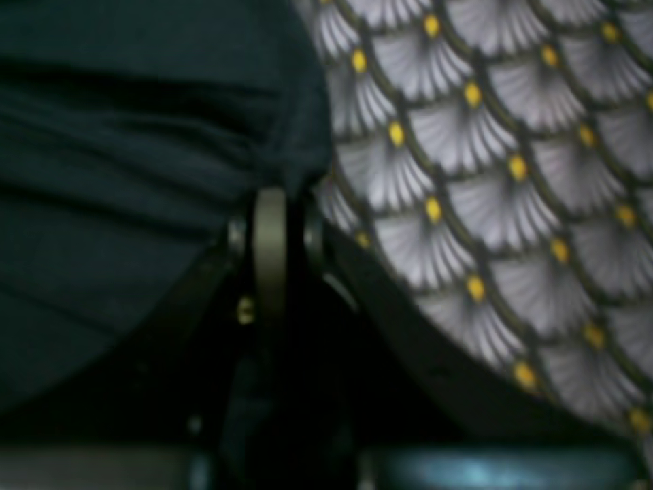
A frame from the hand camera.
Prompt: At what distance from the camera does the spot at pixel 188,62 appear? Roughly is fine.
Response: Around 12cm.

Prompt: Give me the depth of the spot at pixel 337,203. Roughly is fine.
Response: Roughly 12cm from the viewpoint.

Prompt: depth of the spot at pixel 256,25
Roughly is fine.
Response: The spot at pixel 256,25 sits about 12cm away.

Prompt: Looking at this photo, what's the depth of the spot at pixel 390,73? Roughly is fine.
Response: I'd say 12cm.

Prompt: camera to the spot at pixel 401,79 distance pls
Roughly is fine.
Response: Close to 12cm.

